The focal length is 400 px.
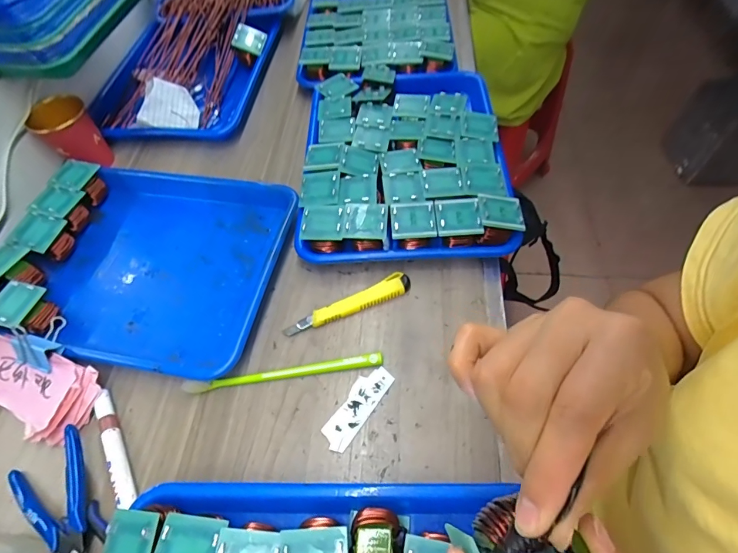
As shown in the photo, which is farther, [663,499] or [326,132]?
[326,132]

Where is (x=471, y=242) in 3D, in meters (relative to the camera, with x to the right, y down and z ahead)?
(0.110, -0.037, 0.431)

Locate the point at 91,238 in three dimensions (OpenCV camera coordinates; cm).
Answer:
(-35.7, -5.0, 51.8)

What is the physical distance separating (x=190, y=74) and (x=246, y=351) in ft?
1.727

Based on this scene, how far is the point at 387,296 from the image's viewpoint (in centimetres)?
42.8

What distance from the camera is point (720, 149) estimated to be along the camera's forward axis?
1.307 m

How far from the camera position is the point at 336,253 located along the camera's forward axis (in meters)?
0.439

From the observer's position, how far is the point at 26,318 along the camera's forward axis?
0.407 metres

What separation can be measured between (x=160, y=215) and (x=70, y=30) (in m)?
0.223

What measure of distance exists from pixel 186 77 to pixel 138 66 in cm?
11.0

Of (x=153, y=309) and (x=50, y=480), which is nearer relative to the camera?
(x=50, y=480)

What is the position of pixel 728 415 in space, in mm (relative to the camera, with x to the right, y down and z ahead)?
(189, 73, 211)

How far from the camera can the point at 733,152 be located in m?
1.318

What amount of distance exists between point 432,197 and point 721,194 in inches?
70.66

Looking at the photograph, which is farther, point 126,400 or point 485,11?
point 485,11

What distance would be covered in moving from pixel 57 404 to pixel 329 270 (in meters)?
0.285

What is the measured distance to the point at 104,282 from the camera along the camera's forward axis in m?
0.476

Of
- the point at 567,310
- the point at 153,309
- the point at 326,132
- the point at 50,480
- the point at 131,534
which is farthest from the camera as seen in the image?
the point at 326,132

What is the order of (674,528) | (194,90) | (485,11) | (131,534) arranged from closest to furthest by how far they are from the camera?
(674,528)
(131,534)
(194,90)
(485,11)

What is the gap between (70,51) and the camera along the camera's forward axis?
1.530 ft

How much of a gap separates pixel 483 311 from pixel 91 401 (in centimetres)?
39.2

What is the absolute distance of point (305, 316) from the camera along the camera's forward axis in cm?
42.9

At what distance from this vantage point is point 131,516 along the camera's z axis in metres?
0.293
